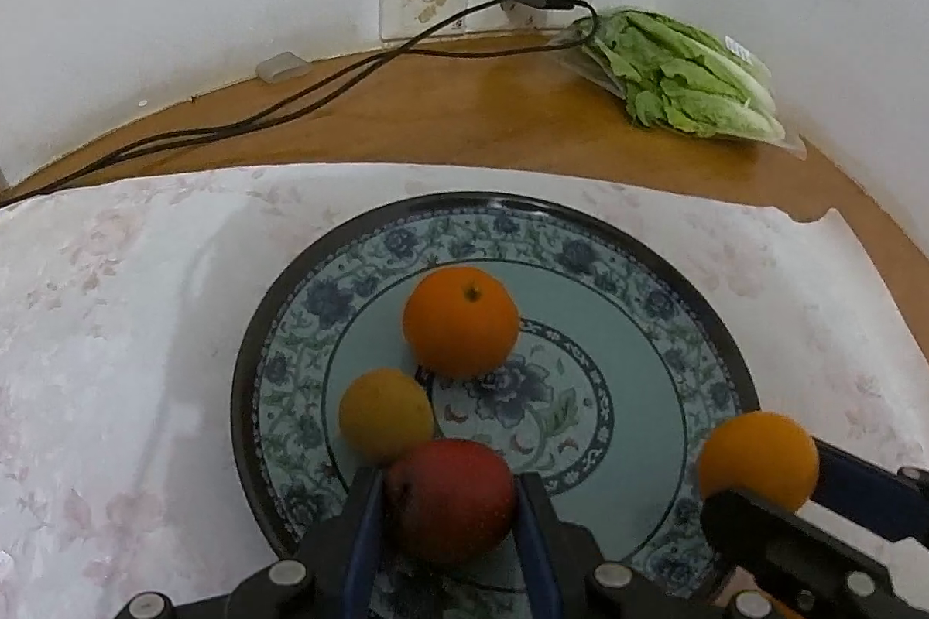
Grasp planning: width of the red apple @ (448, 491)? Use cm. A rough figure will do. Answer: 3
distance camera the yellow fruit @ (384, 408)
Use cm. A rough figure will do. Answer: 12
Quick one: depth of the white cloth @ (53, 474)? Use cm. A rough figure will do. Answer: 12
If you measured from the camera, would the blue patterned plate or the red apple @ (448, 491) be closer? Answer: red apple
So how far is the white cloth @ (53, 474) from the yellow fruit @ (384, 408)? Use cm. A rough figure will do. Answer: 12
